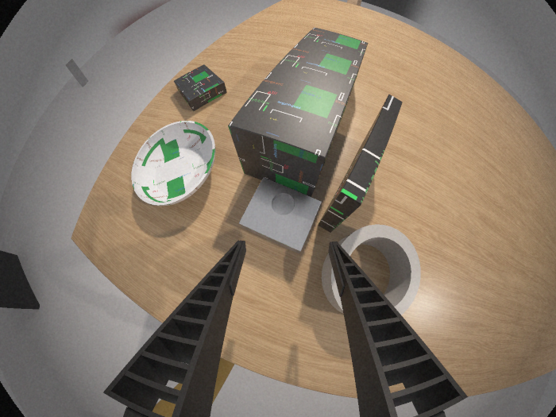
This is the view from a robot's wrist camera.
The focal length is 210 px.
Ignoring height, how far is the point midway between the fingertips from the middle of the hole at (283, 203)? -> Roughly 5.6cm
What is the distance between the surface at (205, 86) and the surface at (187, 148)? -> Roughly 11.9cm
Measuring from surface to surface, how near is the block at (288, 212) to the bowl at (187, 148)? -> Roughly 6.1cm
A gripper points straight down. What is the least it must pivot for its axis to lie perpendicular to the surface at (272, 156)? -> Roughly 90 deg
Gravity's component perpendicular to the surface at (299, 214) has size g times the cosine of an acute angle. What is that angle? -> Roughly 0 deg
